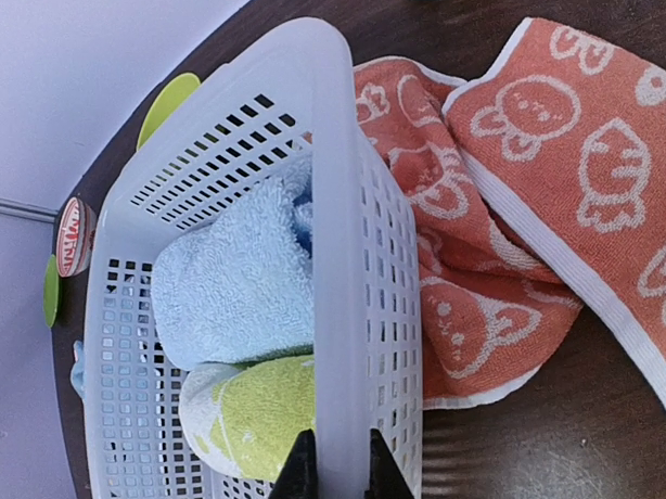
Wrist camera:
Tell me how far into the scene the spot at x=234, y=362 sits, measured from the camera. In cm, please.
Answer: 19 centimeters
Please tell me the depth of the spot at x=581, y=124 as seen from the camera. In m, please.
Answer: 0.15 meters
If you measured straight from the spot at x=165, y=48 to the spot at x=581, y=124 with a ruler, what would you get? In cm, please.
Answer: 50 centimeters
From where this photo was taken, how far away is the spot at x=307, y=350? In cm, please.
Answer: 16 centimeters
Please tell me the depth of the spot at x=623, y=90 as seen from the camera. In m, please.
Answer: 0.14 meters
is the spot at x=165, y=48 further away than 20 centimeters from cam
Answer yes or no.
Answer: yes
